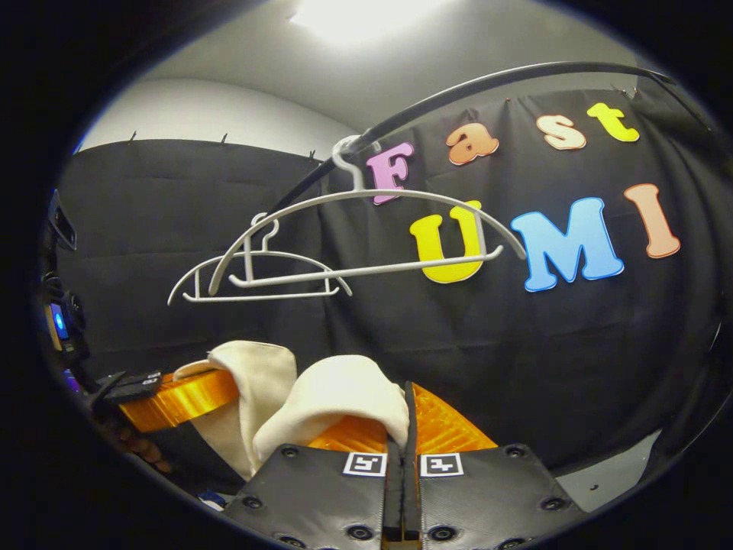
The picture puts the spot at pixel column 391, row 131 at a depth of 22.2 cm.
The picture puts the spot at pixel column 556, row 203 at a depth of 57.9 cm.
The picture puts the spot at pixel column 596, row 214 at a depth of 48.1 cm.
The picture puts the spot at pixel column 338, row 457 at a depth of 6.7 cm.
The picture puts the spot at pixel column 522, row 360 at a depth of 61.7 cm.
The picture puts the spot at pixel column 489, row 457 at a depth of 5.7 cm.
The depth at the spot at pixel column 397, row 454 is 7.3 cm.
